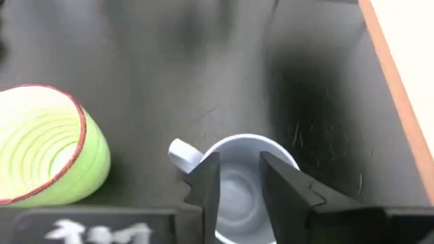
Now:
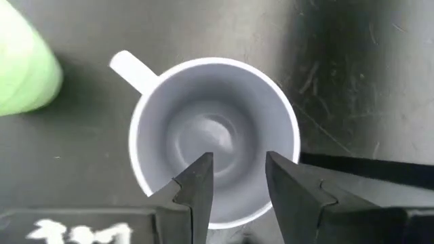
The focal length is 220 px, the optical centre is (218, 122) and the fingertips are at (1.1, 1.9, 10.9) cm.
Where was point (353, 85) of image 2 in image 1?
[327, 133]
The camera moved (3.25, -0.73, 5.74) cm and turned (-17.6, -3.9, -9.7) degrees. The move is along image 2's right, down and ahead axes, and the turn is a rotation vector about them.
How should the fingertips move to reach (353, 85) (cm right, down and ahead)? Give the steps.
In image 1: (327, 133)
Lens distortion: small
With the camera's turn undone = (327, 133) rotated by (17.6, 3.9, 9.7) degrees = (351, 85)
Disparity in x = 351 − 353 = -2 px, too small to triangulate
Estimated depth ≈ 21.2 cm
Right of the camera ≈ 13.2 cm
Down from the camera ≈ -3.6 cm
Offset = (right, down, depth) − fingertips = (13.2, -3.6, 21.2) − (1.1, 1.9, 10.9) = (12.1, -5.5, 10.3) cm
Is that point where the fingertips would close? no
